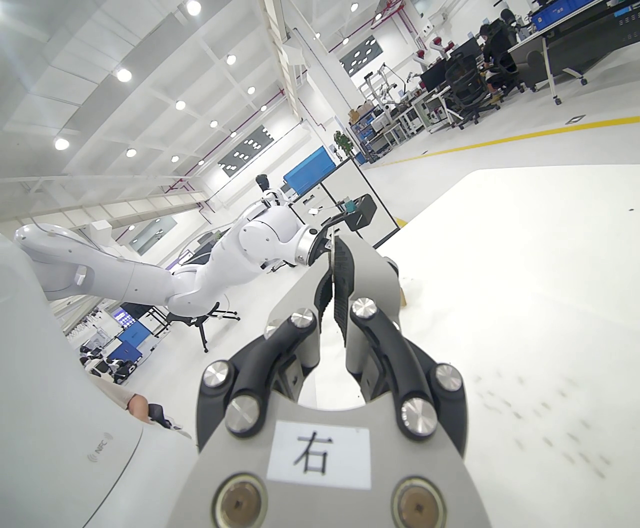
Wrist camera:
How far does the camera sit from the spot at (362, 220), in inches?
15.0

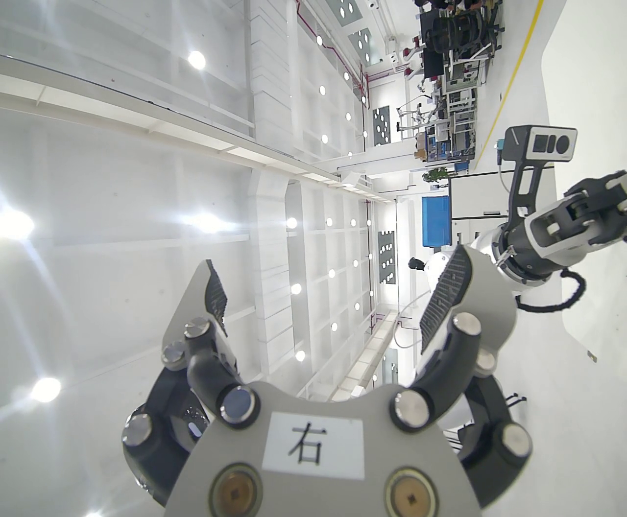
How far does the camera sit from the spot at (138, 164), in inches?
101.6

